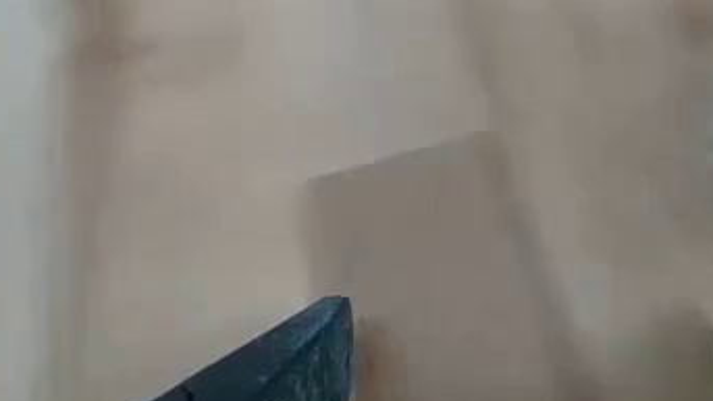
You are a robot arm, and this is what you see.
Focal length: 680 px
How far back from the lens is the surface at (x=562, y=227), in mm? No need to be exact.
~103 millimeters

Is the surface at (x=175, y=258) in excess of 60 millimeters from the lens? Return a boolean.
true

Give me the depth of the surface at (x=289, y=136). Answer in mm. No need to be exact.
~123 millimeters

